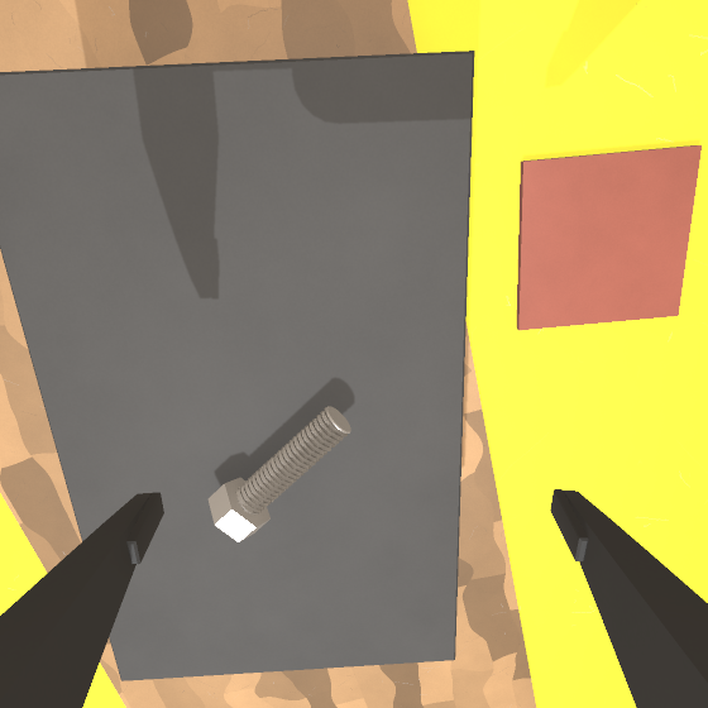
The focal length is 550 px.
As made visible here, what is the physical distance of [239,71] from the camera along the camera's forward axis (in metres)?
0.154

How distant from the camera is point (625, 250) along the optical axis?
273mm

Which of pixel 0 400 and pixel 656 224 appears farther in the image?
pixel 0 400

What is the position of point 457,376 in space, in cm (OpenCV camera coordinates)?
(3.6, 0.8, 19.1)

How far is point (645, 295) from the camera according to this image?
28.1 cm

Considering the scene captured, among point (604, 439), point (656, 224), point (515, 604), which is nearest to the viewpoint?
point (656, 224)

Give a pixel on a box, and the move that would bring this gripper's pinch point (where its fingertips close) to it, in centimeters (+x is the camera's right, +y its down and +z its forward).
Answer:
(240, 326), offset (-3.8, -4.5, 4.5)

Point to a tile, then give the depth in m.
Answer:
(604, 237), 0.270 m

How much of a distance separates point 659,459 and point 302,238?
0.265 meters

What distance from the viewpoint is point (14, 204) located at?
0.165 metres

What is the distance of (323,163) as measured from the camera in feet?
0.537

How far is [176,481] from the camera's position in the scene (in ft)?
0.663

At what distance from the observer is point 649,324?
0.292m

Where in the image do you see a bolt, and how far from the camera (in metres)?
(253, 496), 0.190 metres

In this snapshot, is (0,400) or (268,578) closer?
(268,578)

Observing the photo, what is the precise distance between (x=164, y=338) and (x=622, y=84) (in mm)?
227

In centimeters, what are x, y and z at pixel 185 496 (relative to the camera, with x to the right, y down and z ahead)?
(-6.2, 5.3, 20.5)

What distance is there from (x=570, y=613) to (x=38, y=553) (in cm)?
33.7

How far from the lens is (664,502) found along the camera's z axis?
335 mm

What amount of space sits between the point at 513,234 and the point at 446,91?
12.7 centimetres
